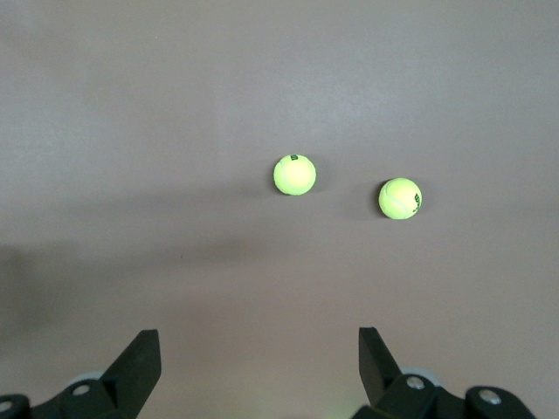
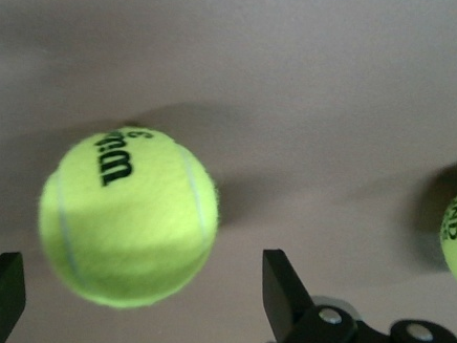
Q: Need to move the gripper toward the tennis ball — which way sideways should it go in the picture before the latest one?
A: Right
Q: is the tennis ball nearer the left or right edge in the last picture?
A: Left
